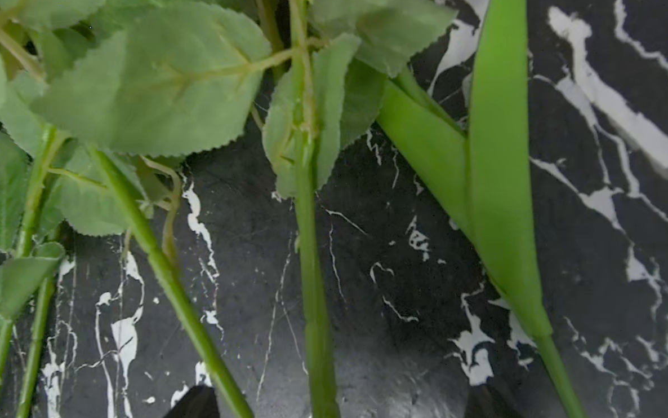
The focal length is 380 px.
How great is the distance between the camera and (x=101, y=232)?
0.14 metres

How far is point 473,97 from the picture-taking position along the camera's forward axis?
11.0 cm

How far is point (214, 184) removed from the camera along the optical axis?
16.0 centimetres

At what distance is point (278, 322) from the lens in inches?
5.86

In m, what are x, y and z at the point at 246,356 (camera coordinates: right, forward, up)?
(-0.034, 0.153, -0.054)

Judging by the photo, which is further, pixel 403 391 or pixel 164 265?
pixel 403 391

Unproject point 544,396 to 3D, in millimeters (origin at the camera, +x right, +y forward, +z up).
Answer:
(66, 119, -54)

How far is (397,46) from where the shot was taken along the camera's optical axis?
0.358ft

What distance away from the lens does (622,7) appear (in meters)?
0.11

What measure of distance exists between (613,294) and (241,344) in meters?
0.13

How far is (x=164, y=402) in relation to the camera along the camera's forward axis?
165 millimetres

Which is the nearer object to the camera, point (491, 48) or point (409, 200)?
point (491, 48)

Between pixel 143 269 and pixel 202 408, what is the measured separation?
4.14 inches

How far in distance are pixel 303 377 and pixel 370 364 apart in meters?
0.03

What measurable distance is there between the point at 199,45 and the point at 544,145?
0.349ft

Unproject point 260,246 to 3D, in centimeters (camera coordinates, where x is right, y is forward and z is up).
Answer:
(-2.9, 15.2, -1.4)

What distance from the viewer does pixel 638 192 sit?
11.1 centimetres

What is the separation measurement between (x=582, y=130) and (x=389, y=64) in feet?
0.21

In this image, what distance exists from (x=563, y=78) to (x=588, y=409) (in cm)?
9.5

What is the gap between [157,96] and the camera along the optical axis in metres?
0.09
